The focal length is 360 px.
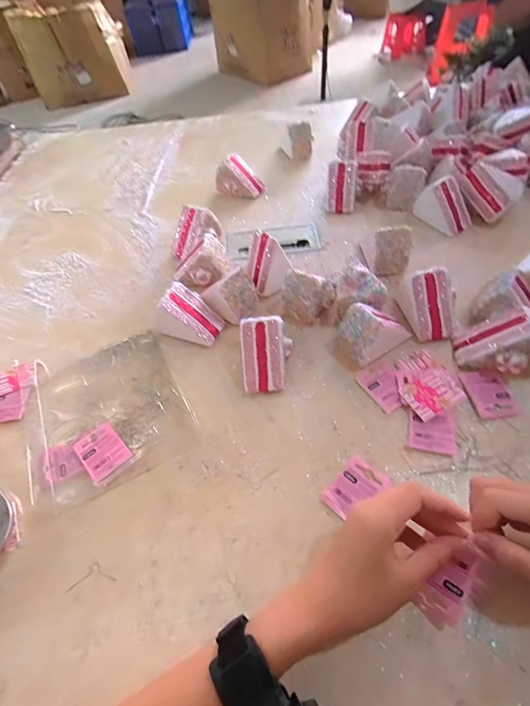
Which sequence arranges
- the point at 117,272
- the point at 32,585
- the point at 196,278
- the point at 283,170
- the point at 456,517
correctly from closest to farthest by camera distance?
the point at 456,517 < the point at 32,585 < the point at 196,278 < the point at 117,272 < the point at 283,170

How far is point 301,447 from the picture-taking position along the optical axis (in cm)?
39.8

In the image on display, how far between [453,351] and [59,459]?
479mm

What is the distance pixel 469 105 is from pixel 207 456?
0.89 m

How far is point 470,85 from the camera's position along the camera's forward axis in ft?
2.50

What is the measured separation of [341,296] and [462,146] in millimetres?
422

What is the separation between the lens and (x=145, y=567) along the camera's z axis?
0.34 m

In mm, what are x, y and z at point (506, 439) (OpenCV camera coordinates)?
(254, 91, 381)

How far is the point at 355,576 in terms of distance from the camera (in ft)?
0.83

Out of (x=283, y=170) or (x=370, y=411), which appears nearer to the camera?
(x=370, y=411)

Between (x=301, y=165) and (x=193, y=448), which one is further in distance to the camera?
(x=301, y=165)

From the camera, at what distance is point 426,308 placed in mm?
458

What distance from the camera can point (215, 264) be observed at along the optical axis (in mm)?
537

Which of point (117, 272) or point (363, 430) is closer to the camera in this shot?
point (363, 430)

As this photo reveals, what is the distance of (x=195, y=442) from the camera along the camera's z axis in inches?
15.98

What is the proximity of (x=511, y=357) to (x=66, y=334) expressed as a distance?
1.894 feet

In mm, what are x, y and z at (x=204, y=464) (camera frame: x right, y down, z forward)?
(-65, 120, 390)

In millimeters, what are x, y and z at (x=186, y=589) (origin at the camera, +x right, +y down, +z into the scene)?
(-70, 210, 323)

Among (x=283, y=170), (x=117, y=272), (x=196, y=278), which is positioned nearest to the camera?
(x=196, y=278)

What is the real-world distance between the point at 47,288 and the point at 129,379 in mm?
263

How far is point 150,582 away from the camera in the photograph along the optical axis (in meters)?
0.33

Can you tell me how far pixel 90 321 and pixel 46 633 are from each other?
14.70 inches

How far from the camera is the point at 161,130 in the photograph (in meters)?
0.99
